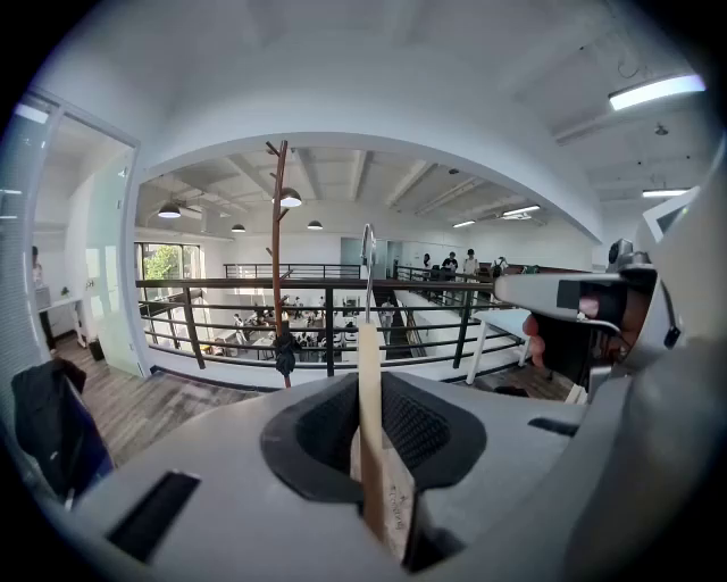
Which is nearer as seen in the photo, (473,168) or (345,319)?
(473,168)

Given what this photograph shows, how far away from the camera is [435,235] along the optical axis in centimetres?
684.6

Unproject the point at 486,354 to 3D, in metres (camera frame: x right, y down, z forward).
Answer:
(1.536, 0.823, 1.811)

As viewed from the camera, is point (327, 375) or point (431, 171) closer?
point (327, 375)

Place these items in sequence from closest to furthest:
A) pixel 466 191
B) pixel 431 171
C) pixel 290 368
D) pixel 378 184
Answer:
1. pixel 290 368
2. pixel 431 171
3. pixel 466 191
4. pixel 378 184

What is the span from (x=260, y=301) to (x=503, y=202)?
953.6 cm

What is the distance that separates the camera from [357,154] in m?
3.61

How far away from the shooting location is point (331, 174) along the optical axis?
14.978 feet

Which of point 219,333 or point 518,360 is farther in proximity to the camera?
point 219,333

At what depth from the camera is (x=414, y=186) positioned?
4.80 m

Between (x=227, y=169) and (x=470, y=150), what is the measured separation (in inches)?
200.95

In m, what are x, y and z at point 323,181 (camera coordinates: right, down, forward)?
(-1.316, -3.454, 4.924)

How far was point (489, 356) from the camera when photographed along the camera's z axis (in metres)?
1.77

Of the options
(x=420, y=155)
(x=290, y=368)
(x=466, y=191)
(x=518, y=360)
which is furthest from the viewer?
(x=466, y=191)

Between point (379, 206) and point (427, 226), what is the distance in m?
2.17

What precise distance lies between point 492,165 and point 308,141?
5.818 ft

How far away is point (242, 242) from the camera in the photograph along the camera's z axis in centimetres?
599.6

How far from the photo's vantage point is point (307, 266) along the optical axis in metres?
6.69

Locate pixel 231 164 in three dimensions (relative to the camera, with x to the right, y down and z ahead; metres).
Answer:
(-3.001, -2.812, 2.783)

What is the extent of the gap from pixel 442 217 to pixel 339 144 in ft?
22.50

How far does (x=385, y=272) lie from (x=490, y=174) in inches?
242.35

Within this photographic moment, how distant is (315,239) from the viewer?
6.50 meters

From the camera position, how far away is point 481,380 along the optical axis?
1514 mm
